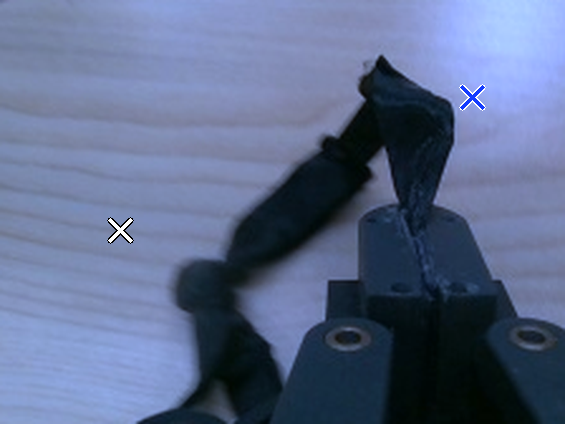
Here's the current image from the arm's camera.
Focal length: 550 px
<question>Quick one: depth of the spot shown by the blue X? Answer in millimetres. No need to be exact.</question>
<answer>162 millimeters.</answer>
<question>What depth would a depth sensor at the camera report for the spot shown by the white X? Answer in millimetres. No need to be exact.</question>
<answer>153 millimeters.</answer>
